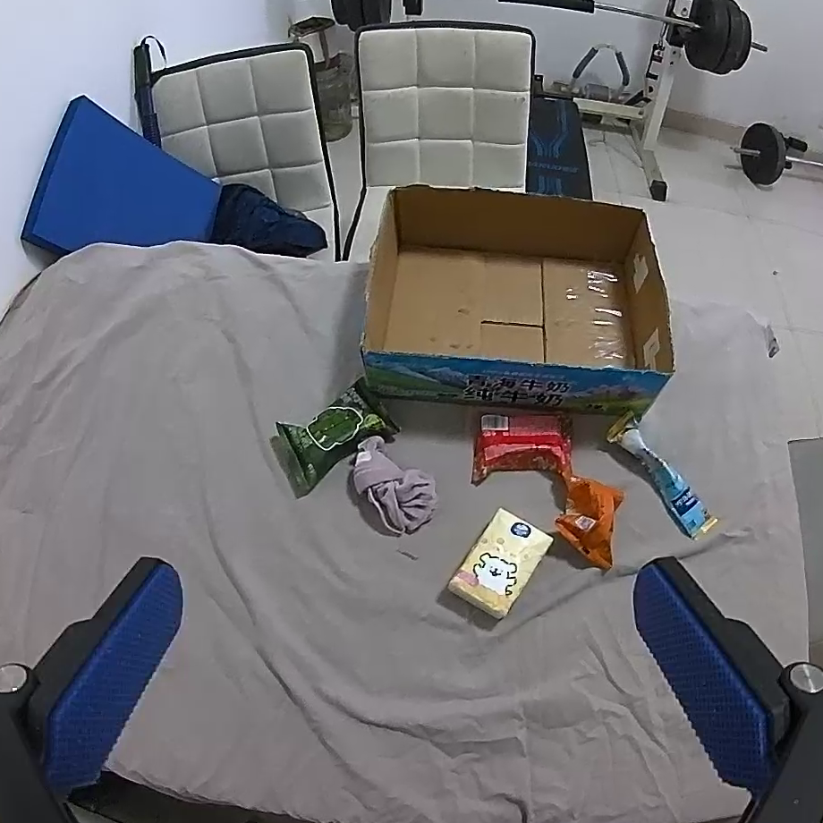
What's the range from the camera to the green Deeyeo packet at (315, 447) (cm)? 57.7 cm
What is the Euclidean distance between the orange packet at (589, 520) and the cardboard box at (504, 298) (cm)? 31.8 cm
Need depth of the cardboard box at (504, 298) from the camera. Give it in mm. 705 mm
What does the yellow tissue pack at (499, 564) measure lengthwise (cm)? 9.6 cm
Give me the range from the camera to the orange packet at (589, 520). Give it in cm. 52.1 cm
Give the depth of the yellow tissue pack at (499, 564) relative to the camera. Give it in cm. 50.2 cm
